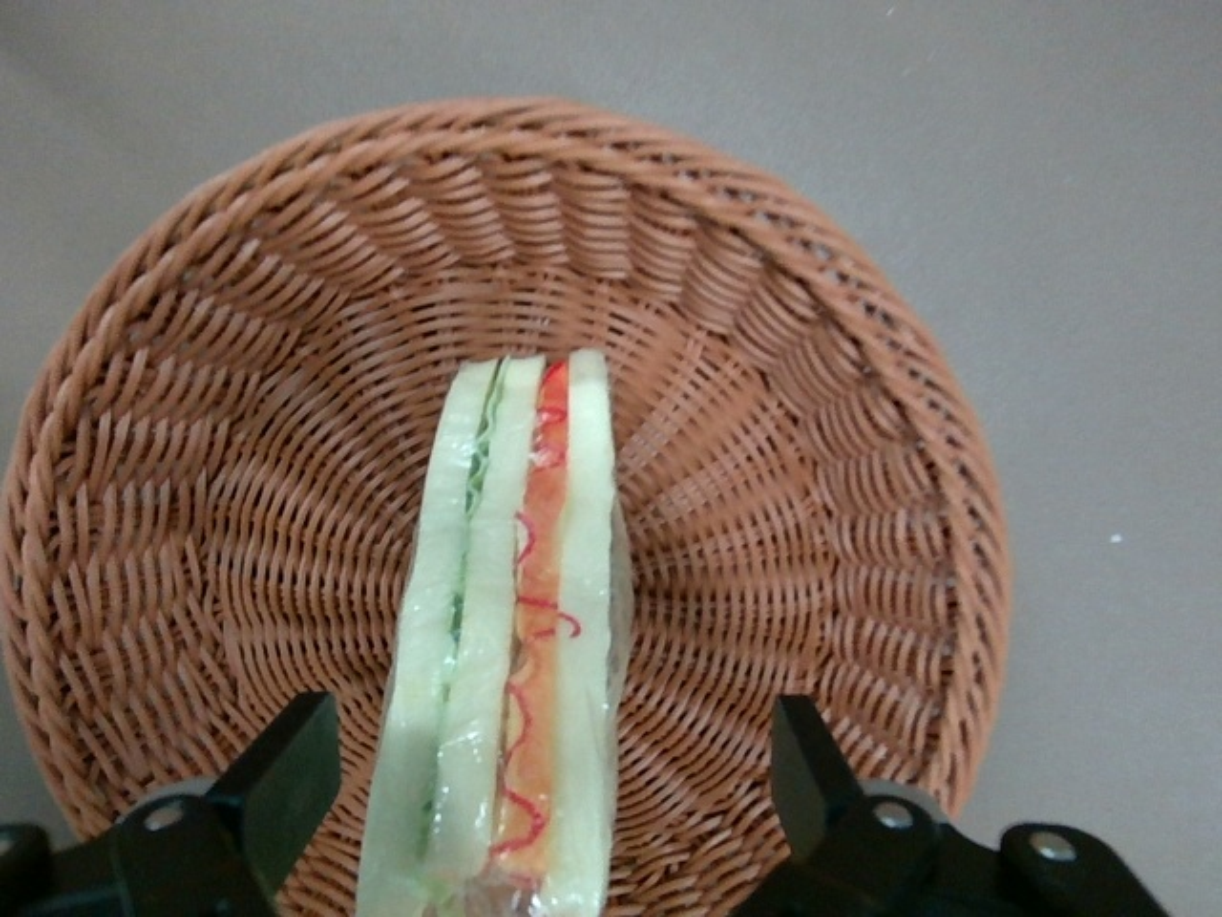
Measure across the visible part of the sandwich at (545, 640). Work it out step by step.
Actual span ≈ 5.7 cm
Edges: (398, 625), (629, 649)
Span in the image = √((629 - 398)² + (649 - 625)²) = 232 px
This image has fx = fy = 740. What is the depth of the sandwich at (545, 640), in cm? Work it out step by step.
Distance from the camera = focal length · actual span / span in the image = 740 · 5.7 / 232 = 18.2 cm
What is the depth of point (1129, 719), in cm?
27.2
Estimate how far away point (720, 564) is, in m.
0.25
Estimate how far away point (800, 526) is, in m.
0.25
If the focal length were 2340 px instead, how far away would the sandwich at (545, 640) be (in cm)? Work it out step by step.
Distance from the camera = focal length · actual span / span in the image = 2340 · 5.7 / 232 = 57.5 cm
